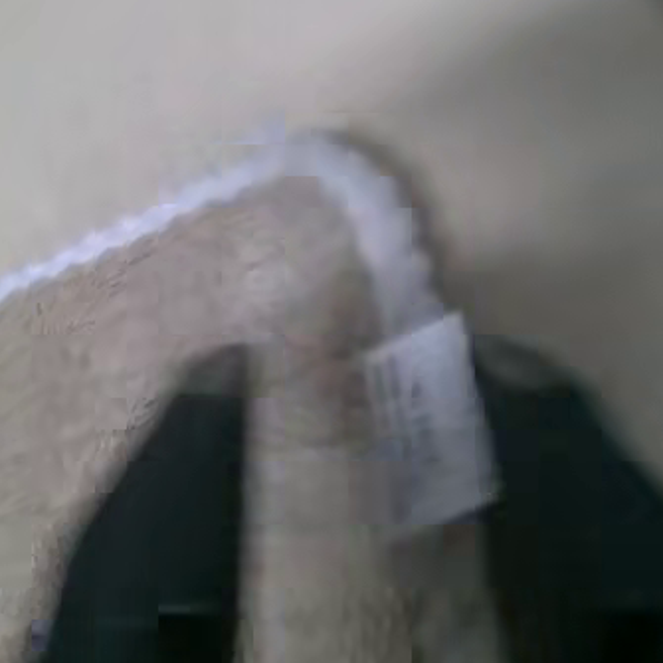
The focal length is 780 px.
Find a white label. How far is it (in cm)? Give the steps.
Pixel: (426, 422)
Opposite edges: (410, 331), (449, 521)
Size in the image = sqrt((449 - 410)^2 + (521 - 331)^2) = 194 px
True size ≈ 2.6 cm
Depth = focal length * true size / size in the image = 780 * 2.6 / 194 = 10.5 cm
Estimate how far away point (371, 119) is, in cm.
14.3
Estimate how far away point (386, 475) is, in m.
0.101
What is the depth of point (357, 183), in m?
0.124
